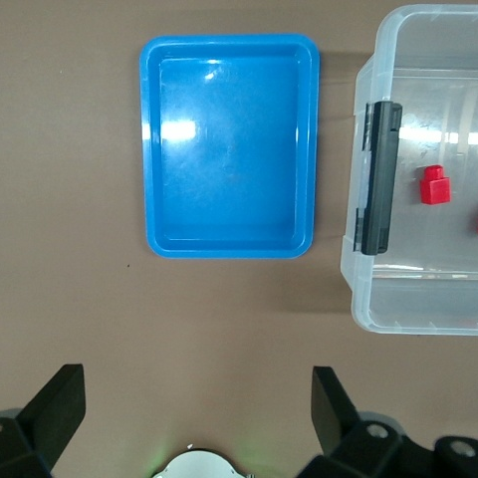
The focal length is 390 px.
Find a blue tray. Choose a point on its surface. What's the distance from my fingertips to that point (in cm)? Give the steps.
Where the fingertips would meet: pixel (198, 389), depth ~ 16.4 cm
Blue tray: pixel (229, 102), depth ~ 59.9 cm
Forward = object depth - fingertip depth = 59.9 - 16.4 = 43.5 cm
Right of the fingertips ~ 2.2 cm
Down from the fingertips ~ -28.2 cm
Distance = sqrt(forward**2 + right**2 + down**2) = sqrt(43.5**2 + 2.2**2 + (-28.2)**2) = 51.9 cm
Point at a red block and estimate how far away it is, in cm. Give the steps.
Pixel: (434, 184)
Opposite edges: (435, 165), (435, 203)
Span in pixels = 203 - 165 = 38 px
Actual span ~ 5.8 cm
Distance = focal length * actual span / span in pixels = 390 * 5.8 / 38 = 59.5 cm
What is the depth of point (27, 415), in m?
0.12
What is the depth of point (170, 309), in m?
0.67
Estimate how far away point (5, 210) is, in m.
0.64
